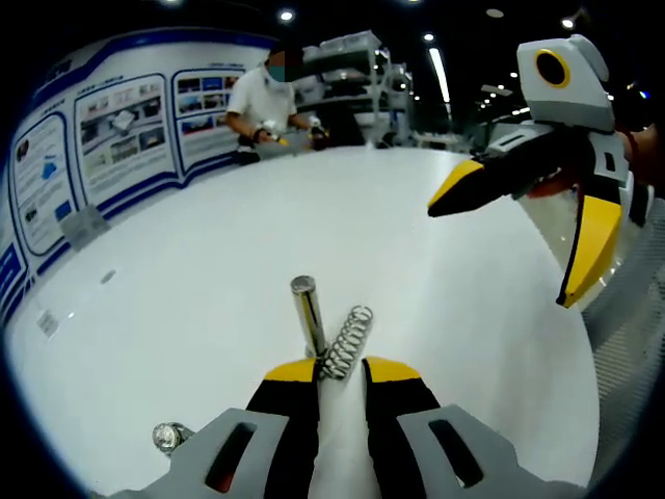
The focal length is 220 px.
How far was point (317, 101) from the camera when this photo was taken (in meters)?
1.944

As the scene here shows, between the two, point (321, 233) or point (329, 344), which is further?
point (321, 233)

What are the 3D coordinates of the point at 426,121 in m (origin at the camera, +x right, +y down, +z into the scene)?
(2.002, -2.998, 4.002)

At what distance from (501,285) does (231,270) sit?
0.893 feet

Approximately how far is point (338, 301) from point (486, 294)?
129 millimetres

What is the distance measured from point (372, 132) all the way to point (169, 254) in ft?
6.902

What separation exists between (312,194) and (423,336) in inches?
14.04

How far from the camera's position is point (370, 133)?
197.4 centimetres

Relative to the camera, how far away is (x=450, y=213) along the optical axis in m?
0.120

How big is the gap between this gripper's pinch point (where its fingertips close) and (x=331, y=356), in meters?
0.009

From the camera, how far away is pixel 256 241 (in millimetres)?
269

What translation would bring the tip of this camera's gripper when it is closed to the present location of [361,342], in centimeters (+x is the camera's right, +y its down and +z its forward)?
(1.2, -0.3, 1.6)

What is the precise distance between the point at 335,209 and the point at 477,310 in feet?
0.840

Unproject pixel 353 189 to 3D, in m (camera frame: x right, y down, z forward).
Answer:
(0.034, -0.134, 0.439)

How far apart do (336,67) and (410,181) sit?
2.543 m

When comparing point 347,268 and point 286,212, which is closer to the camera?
point 347,268

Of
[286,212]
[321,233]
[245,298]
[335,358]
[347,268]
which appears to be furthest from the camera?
[286,212]

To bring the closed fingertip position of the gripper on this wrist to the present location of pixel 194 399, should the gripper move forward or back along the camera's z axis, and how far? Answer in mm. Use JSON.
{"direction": "back", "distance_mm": 20}

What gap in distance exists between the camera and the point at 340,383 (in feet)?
0.367

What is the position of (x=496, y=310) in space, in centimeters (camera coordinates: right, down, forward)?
(12.8, 4.5, 14.1)

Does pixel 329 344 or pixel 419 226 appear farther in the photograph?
pixel 419 226

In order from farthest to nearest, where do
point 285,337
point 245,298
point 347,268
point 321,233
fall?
point 321,233 → point 347,268 → point 245,298 → point 285,337

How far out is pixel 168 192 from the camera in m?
1.566

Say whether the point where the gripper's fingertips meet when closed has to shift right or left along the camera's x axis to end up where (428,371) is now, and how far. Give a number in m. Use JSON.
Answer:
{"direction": "right", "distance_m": 0.051}

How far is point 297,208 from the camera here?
1.191 ft

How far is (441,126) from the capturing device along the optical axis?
4014 mm

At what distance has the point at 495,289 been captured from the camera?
6.32 inches
